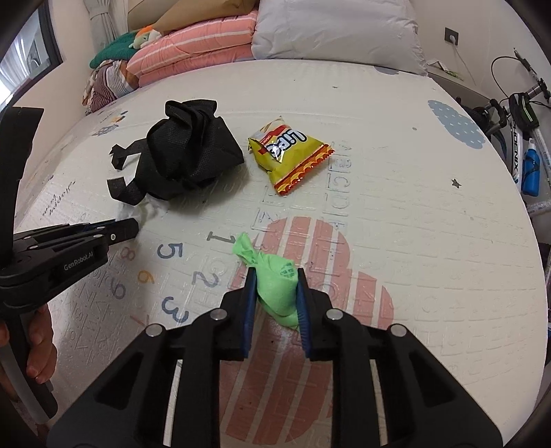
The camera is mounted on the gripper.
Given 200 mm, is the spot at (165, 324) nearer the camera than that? yes
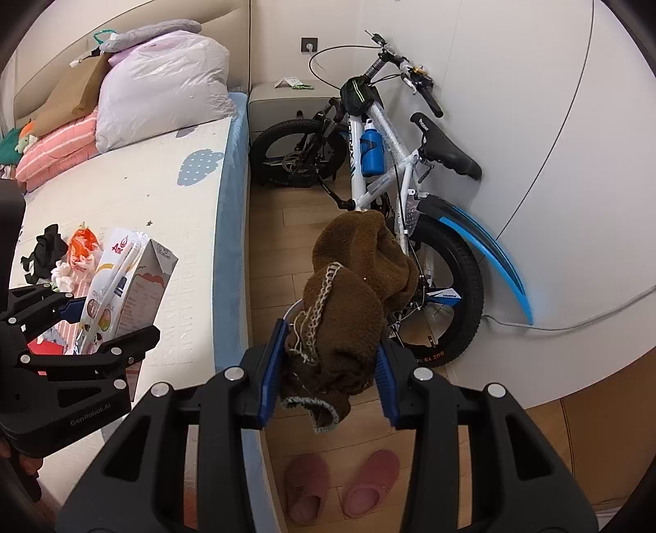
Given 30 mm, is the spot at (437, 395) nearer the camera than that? no
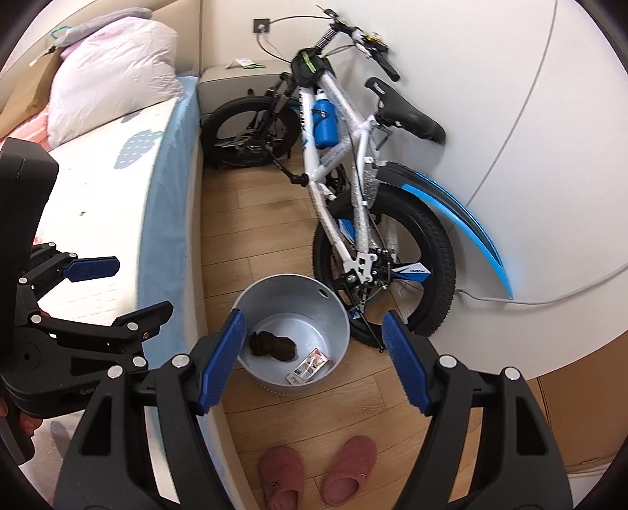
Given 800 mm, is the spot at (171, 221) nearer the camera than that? yes
